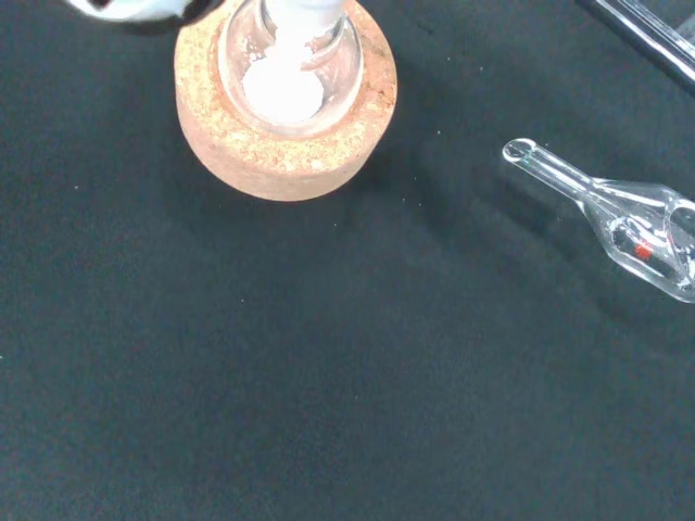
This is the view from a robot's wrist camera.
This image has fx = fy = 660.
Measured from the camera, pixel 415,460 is 24.0 cm away.
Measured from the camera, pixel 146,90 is 24.9 cm away.
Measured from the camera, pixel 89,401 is 21.9 cm away.
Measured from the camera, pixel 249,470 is 22.6 cm away.
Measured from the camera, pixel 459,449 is 24.5 cm away.
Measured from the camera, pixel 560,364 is 26.3 cm away.
